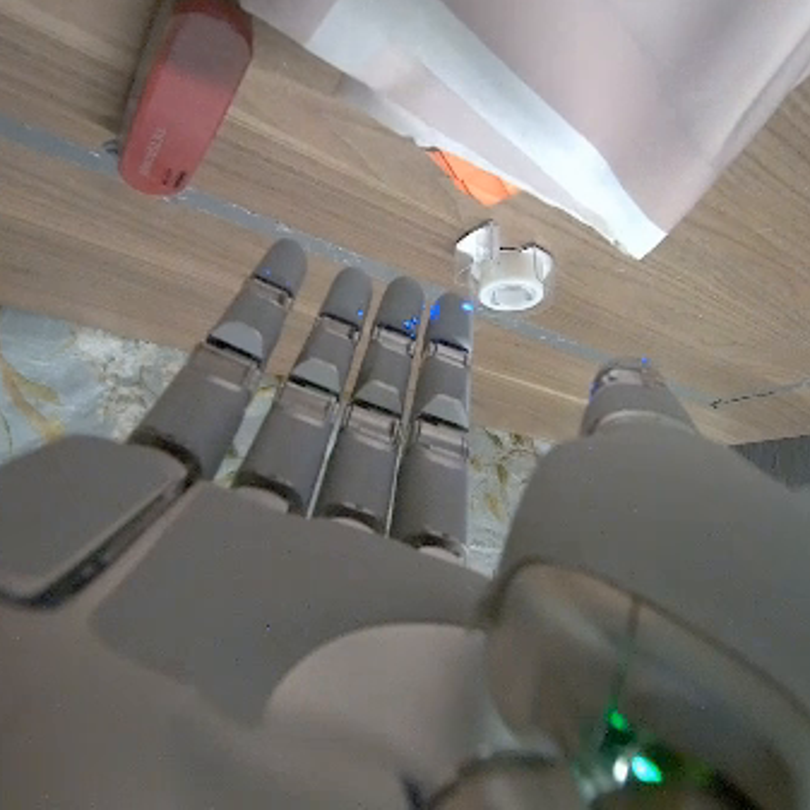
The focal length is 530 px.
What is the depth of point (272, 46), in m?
0.217
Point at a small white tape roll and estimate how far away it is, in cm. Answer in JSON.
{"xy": [513, 270], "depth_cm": 33.8}
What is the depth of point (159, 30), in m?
0.190
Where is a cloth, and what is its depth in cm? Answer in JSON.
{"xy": [580, 54], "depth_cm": 16.2}
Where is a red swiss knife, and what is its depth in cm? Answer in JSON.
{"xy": [188, 61], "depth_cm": 19.0}
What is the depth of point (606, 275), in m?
0.368
